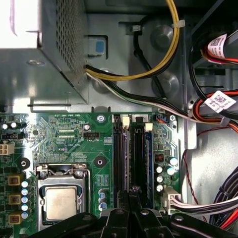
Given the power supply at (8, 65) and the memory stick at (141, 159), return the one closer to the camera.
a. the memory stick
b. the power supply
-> b. the power supply
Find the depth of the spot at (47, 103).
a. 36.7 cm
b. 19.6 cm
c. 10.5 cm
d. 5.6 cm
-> b. 19.6 cm
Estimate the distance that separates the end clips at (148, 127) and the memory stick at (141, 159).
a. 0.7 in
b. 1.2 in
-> b. 1.2 in
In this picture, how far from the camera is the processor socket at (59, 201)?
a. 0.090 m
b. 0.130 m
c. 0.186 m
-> c. 0.186 m
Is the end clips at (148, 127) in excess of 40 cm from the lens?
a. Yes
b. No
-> b. No
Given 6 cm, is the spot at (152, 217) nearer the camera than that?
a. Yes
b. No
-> b. No
